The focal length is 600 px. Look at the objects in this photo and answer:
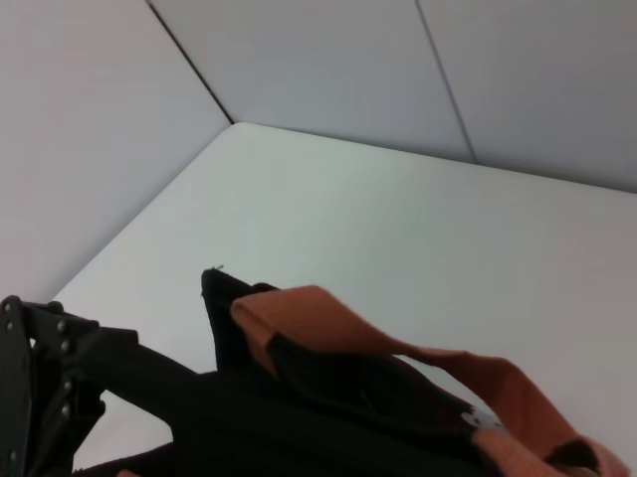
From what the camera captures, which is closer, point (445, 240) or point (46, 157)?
point (445, 240)

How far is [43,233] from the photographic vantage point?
0.73 metres

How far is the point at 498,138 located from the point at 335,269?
17.8 cm

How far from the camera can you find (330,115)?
25.41 inches

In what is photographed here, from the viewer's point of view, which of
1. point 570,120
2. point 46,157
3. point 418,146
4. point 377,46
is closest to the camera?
point 570,120

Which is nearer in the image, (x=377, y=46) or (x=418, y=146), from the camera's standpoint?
(x=377, y=46)

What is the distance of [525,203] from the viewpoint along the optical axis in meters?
0.49

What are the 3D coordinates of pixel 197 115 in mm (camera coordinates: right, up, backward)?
(-177, 173, -838)

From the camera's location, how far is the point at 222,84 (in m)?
0.77

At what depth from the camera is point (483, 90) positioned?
17.75 inches

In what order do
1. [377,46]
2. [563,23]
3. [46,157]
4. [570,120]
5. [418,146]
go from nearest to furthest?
[563,23], [570,120], [377,46], [418,146], [46,157]

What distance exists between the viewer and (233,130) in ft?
2.72

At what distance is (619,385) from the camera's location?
1.184 ft

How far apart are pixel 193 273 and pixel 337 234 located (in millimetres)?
173

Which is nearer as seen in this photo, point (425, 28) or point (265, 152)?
point (425, 28)

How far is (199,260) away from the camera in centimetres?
65.6

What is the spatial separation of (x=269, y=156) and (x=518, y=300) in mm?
396

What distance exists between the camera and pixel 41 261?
0.74m

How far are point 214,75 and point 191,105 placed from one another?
0.09 metres

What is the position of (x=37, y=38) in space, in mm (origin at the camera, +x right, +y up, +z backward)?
(-319, 224, -675)

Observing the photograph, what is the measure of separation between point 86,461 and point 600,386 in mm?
429

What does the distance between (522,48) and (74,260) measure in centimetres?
60.0

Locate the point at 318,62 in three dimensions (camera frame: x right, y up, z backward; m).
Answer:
(-0.007, 0.170, -0.575)
